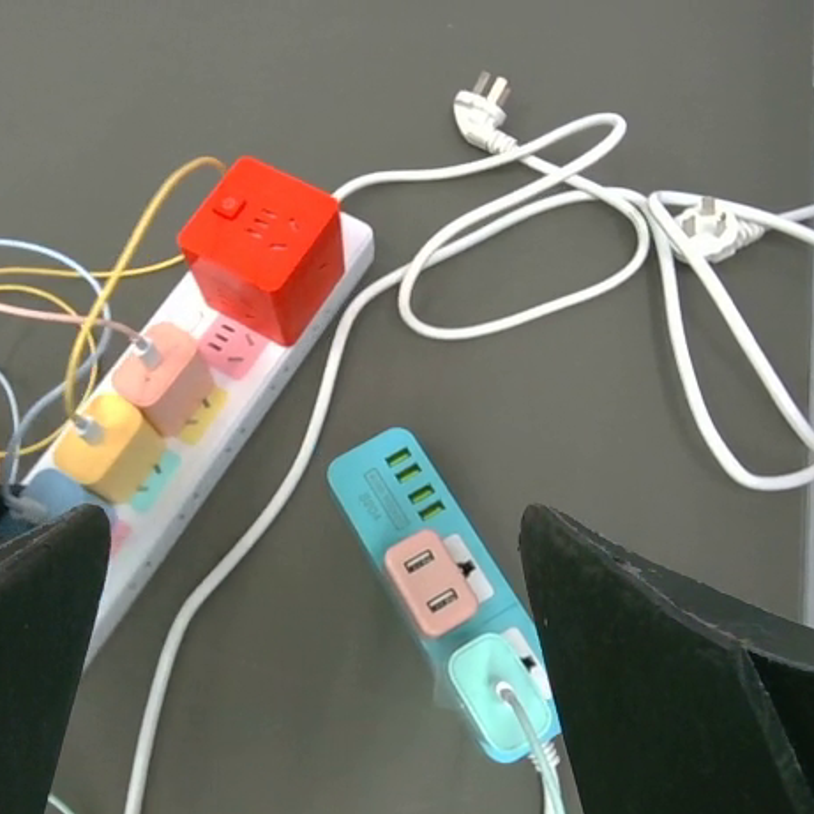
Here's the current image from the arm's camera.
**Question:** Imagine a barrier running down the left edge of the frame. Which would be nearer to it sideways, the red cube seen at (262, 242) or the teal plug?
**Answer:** The red cube.

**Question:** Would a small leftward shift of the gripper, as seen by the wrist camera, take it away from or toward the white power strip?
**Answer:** Toward.

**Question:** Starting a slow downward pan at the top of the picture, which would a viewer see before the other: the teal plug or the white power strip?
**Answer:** The white power strip.

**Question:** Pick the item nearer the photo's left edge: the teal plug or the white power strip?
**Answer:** The white power strip.

